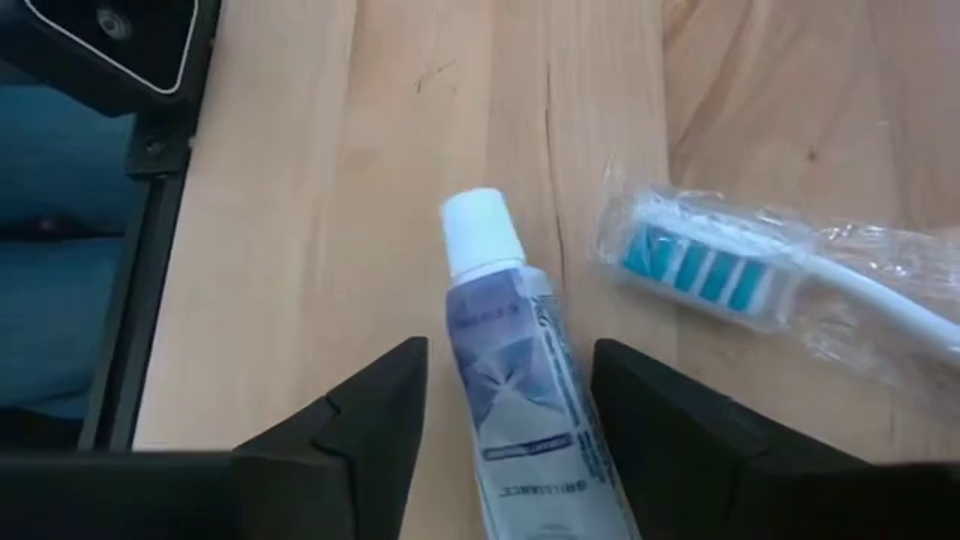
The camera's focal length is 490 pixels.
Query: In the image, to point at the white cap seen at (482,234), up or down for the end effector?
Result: For the jaws to point directly at the white cap seen at (482,234), the camera frame direction is up.
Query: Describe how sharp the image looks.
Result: Slightly soft and blurry
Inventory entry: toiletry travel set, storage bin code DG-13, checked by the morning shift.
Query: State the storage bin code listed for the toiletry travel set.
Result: The storage bin code is DG-13.
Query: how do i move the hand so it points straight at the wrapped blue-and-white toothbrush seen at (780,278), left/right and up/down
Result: Along its own axes, the gripper should go toward the wrapped blue-and-white toothbrush seen at (780,278) by 5.0 cm right and 2.1 cm up.
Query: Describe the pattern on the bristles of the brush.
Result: Alternating teal and white stripes
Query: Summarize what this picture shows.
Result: A tube of toothpaste lies between two black gripper fingers on a wooden surface, with a plastic-wrapped toothbrush to its right.
